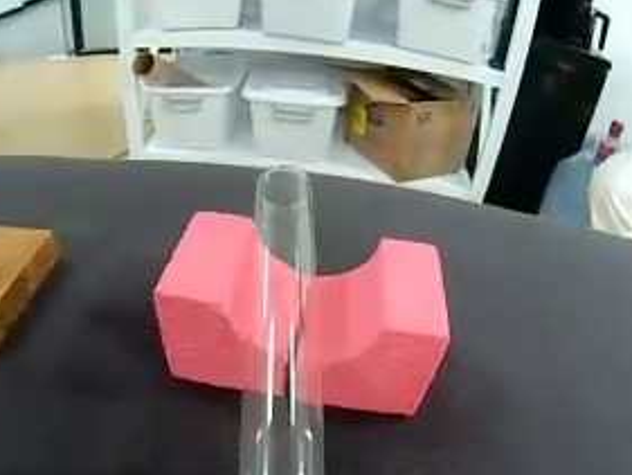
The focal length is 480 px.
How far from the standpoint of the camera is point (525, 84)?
1390mm

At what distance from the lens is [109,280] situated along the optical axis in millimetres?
183

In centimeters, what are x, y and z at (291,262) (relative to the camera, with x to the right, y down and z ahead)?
(-0.7, 0.7, 14.3)

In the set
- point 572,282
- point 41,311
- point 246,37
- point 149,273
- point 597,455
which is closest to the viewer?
point 597,455

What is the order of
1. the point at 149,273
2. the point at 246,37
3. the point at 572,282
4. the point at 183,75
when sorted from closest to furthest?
the point at 149,273, the point at 572,282, the point at 246,37, the point at 183,75

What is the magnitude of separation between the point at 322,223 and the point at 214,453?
0.126 meters

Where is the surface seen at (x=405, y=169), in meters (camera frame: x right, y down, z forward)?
(0.281, -0.217, 1.474)

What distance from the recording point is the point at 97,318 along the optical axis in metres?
0.165

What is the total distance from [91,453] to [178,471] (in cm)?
2.9

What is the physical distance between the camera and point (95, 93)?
7.891 ft

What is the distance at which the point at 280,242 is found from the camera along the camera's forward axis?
5.67 inches

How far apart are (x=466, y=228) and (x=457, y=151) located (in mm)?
1370

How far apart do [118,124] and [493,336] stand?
2203 millimetres

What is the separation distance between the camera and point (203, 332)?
0.132 meters

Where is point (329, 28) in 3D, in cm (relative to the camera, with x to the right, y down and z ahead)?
(4.1, -57.4, 120.8)

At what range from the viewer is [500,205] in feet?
5.504

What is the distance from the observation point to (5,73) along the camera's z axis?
110.49 inches

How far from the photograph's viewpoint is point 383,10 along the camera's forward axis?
5.032 ft

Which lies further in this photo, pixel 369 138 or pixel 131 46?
pixel 369 138

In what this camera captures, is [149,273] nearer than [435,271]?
No

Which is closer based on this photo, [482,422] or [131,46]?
[482,422]

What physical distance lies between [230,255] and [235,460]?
62mm

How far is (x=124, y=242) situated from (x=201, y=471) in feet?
0.384
